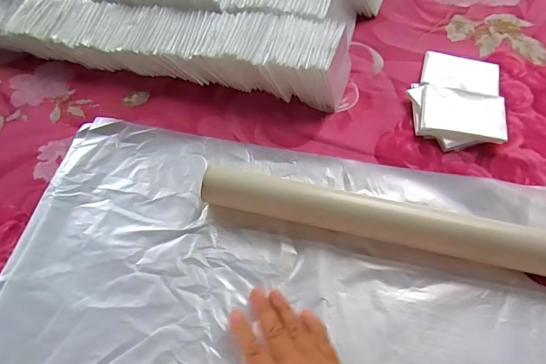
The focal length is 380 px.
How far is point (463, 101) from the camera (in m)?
0.43
